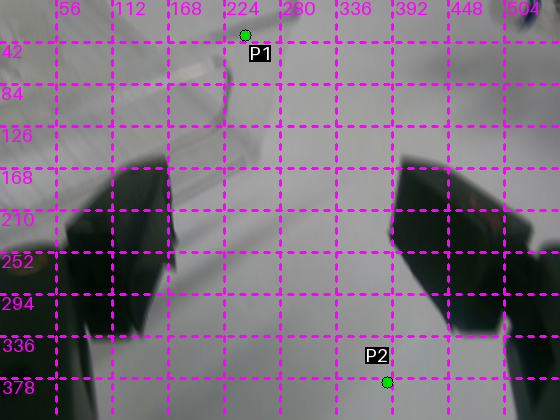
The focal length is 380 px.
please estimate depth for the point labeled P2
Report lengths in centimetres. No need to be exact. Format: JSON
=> {"answer_cm": 15}
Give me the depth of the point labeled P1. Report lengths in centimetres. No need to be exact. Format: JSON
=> {"answer_cm": 13}
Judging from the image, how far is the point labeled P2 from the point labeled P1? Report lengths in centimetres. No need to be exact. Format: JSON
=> {"answer_cm": 14}
